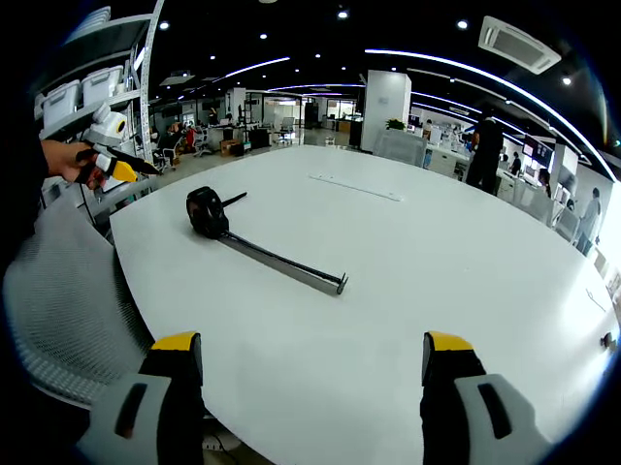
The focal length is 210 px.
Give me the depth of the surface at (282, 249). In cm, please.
Roughly 32.9 cm.
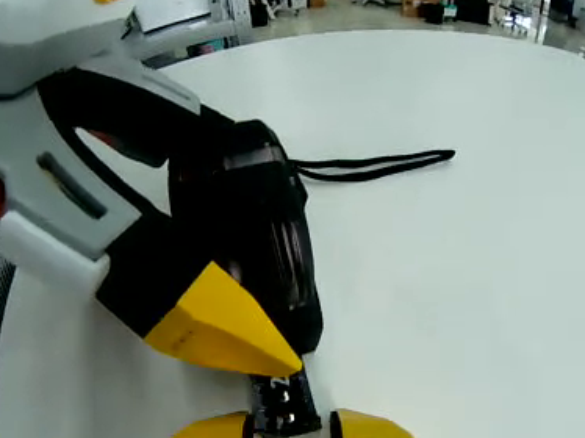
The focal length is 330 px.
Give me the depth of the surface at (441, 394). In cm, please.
Roughly 11.6 cm.
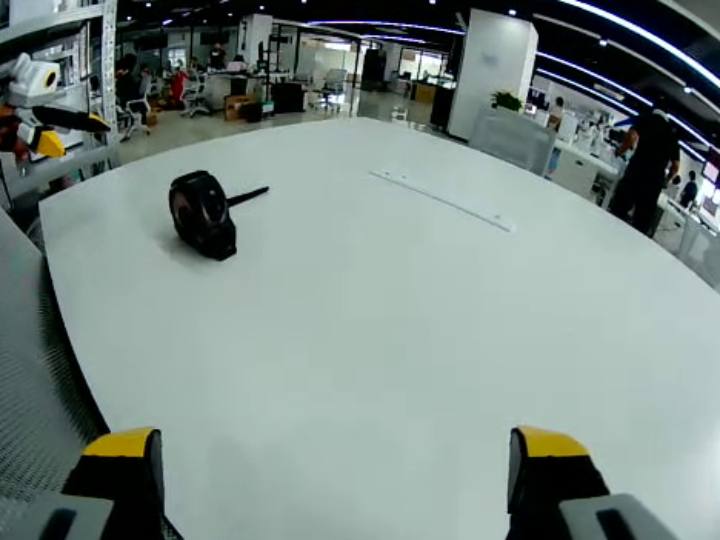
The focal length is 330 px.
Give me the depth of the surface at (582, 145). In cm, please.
Roughly 416.1 cm.
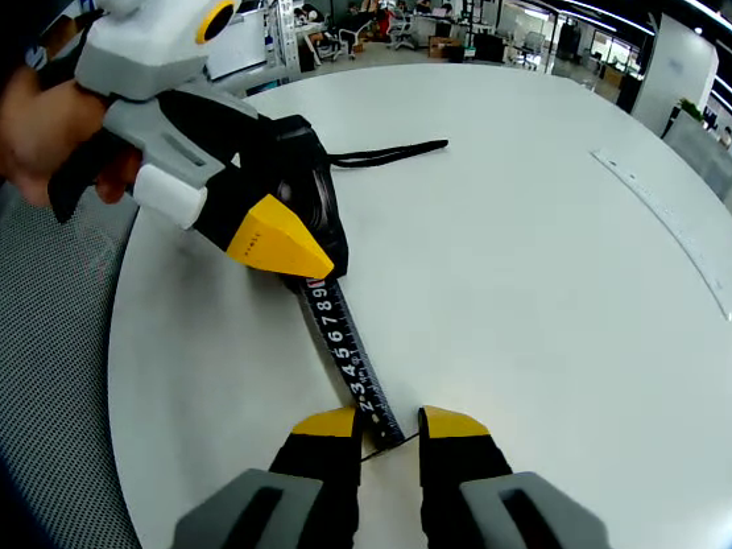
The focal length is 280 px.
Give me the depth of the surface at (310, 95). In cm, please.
Roughly 37.7 cm.
